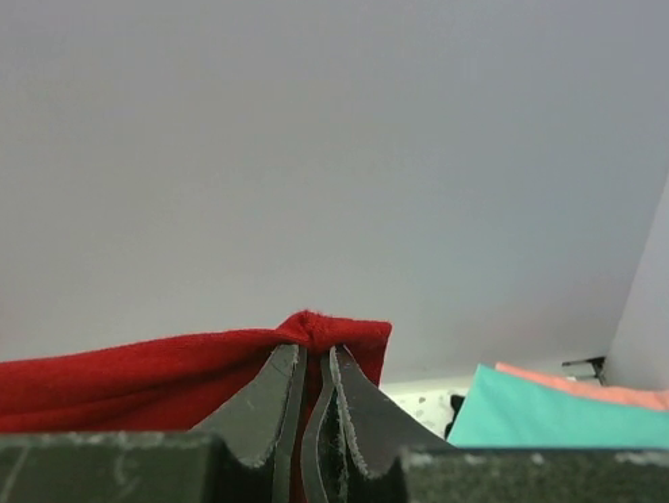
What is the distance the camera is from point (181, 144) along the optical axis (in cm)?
56.2

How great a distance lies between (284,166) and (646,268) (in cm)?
47.6

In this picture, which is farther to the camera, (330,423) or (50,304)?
(50,304)

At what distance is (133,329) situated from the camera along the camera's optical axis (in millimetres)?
721

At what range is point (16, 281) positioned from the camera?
26.01 inches

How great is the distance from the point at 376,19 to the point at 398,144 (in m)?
0.129

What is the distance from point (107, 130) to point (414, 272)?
396 mm

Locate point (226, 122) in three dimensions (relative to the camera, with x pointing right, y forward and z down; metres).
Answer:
(-0.111, 0.550, -0.132)

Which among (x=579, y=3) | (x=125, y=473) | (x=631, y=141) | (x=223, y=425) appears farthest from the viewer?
(x=631, y=141)

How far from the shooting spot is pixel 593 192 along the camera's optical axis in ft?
2.068

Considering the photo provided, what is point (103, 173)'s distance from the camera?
0.577 metres

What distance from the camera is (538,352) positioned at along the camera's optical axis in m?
0.799

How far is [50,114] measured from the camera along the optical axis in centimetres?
53.2

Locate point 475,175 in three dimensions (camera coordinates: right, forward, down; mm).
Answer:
(157, 607, -85)

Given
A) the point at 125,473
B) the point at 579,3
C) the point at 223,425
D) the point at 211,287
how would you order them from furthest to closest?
the point at 211,287 → the point at 579,3 → the point at 223,425 → the point at 125,473

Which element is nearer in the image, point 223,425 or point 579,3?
point 223,425

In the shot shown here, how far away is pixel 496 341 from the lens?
77.9 centimetres

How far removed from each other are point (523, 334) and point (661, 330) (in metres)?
0.174

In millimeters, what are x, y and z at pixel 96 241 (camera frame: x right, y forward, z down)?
(-286, 630, -12)

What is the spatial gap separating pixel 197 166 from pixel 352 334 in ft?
1.579

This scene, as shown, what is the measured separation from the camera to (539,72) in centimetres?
54.1

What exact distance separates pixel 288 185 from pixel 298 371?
0.500 m
